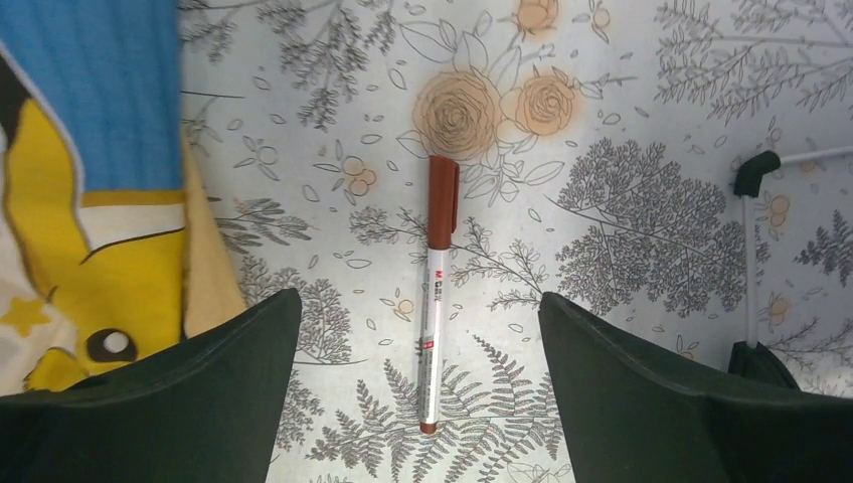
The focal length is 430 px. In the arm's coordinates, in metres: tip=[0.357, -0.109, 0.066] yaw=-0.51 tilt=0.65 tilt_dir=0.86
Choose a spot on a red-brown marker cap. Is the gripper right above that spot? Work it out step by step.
Red-brown marker cap: pixel (443, 166)
Spot straight below the gripper: (405, 256)
Error right in the picture ~ 0.016 m
Error up in the picture ~ 0.042 m
Picture right, in the arm's axes = (cos(yaw), sin(yaw)) = (cos(-0.51), sin(-0.51)) = (0.873, -0.488)
Picture up, in the arm's axes = (-sin(yaw), cos(yaw)) = (0.488, 0.873)
Move = error right * picture right + error up * picture up = 0.016 * (0.873, -0.488) + 0.042 * (0.488, 0.873) = (0.034, 0.029) m
Target = tip + move = (0.357, -0.109) + (0.034, 0.029) = (0.391, -0.080) m
Distance to move = sqrt(0.034**2 + 0.029**2) = 0.045 m
Lined up (within 0.02 m)? 0.045 >= 0.02, so no
